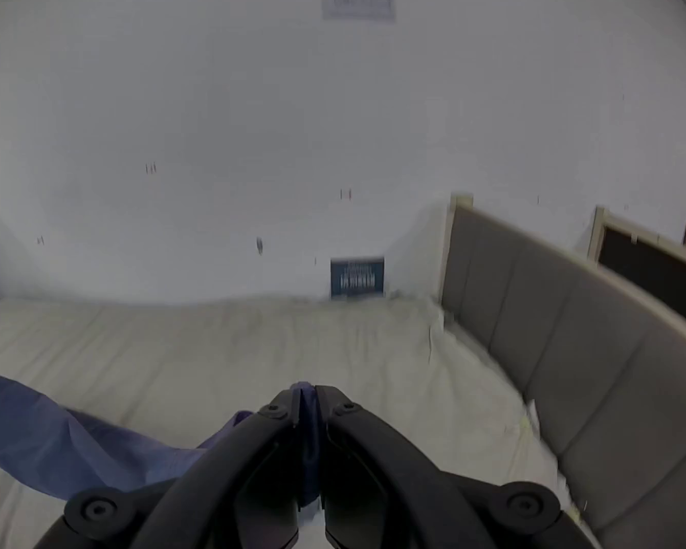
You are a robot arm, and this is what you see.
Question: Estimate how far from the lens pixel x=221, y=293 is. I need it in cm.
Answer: Around 91.6 centimetres.

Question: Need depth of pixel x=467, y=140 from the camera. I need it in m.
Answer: Around 0.812 metres.

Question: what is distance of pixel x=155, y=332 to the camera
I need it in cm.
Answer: Around 68.6 centimetres.

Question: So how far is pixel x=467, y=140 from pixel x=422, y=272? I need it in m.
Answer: Around 0.460 metres.

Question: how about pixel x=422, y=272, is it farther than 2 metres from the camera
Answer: No.

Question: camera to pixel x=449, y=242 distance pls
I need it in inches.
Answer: Around 31.6 inches.

